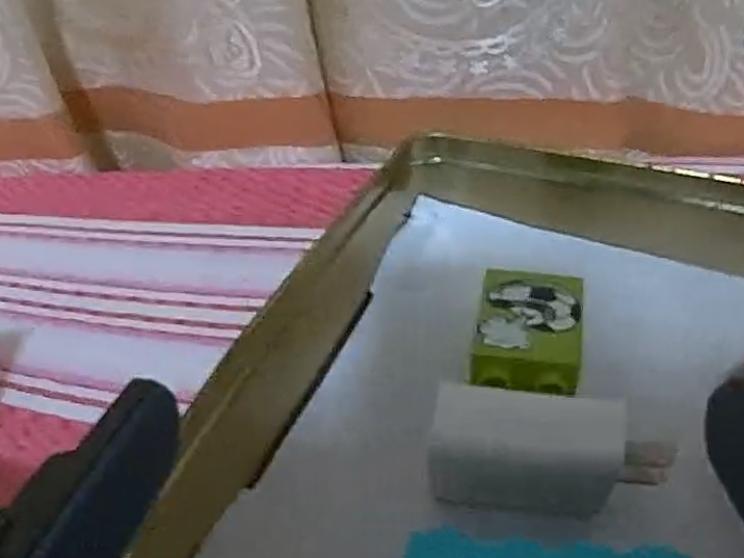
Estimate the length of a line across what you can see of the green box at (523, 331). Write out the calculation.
Actual span ≈ 3.1 cm
Endpoints: (476, 327), (580, 337)
Span in the image = √((580 - 476)² + (337 - 327)²) = 104 px
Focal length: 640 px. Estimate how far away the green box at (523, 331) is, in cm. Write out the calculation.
Depth = focal length · actual span / span in the image = 640 · 3.1 / 104 = 19.1 cm
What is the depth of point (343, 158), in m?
0.343
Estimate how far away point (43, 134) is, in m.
0.317
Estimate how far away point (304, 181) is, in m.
0.321
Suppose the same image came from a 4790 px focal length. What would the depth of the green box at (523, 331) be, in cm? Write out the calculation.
Depth = focal length · actual span / span in the image = 4790 · 3.1 / 104 = 142.8 cm
